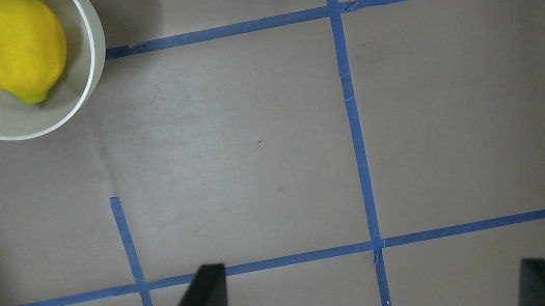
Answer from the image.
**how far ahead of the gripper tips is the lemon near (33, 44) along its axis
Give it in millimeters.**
238 millimeters

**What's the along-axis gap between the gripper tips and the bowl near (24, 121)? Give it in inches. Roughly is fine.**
10 inches

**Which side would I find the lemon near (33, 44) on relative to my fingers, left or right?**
left

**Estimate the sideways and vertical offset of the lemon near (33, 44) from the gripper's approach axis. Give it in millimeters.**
left by 255 millimeters, up by 76 millimeters

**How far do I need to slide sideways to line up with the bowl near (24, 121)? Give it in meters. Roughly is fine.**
left by 0.28 meters

